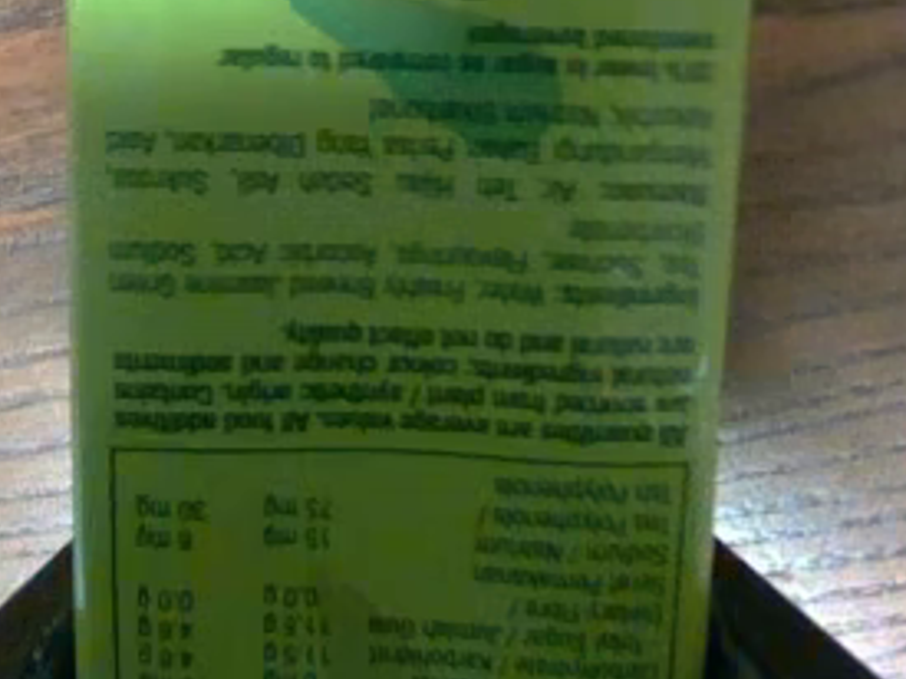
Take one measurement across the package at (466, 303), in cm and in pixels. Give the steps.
Physical size ≈ 3.9 cm
Edge pixels: (77, 303), (726, 303)
Size in the image = 726 − 77 = 649 px
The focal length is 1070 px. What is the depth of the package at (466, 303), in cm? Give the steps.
Distance from the camera = focal length × physical size ÷ size in the image = 1070 × 3.9 ÷ 649 = 6.4 cm
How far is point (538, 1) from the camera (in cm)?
6.0
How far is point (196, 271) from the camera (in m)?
0.07
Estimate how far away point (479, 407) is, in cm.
6.5
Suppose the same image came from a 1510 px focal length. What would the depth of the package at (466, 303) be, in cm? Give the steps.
Distance from the camera = focal length × physical size ÷ size in the image = 1510 × 3.9 ÷ 649 = 9.1 cm
